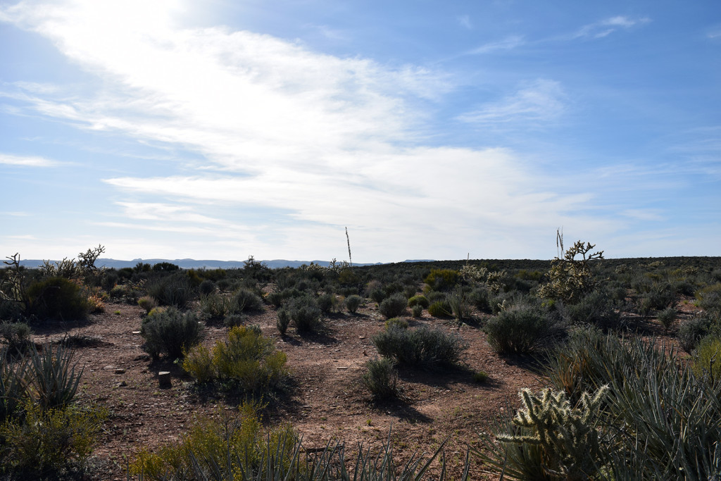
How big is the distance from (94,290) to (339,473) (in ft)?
53.4

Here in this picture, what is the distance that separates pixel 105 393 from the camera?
6137 millimetres

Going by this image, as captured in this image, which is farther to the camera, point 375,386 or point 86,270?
point 86,270

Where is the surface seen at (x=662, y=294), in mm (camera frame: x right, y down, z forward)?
(9849, 1743, 13750)

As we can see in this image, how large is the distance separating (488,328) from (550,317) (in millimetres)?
1428

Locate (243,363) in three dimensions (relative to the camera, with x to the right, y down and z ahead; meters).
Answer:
(-1.79, 1.88, 6.49)

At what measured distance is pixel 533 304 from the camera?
1096 cm

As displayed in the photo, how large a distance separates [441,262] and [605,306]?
39.0m

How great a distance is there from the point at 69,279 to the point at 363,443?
13.7 m

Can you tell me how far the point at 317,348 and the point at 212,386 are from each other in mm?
3277

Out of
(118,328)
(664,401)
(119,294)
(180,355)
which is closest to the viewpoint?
(664,401)

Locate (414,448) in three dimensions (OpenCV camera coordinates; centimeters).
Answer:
(60, 231, 469)

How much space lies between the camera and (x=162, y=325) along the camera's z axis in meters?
8.20

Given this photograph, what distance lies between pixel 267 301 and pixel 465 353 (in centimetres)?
957

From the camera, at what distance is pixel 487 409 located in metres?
5.70

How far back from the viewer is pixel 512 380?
7.07m

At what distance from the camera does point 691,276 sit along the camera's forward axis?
21.2m

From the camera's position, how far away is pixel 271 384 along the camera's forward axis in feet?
22.0

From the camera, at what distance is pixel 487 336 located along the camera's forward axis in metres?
8.93

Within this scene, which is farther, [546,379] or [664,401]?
[546,379]

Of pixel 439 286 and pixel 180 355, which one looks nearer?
pixel 180 355

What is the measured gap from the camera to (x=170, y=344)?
820 cm

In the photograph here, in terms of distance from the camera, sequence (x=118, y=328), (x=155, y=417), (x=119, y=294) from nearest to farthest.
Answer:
1. (x=155, y=417)
2. (x=118, y=328)
3. (x=119, y=294)
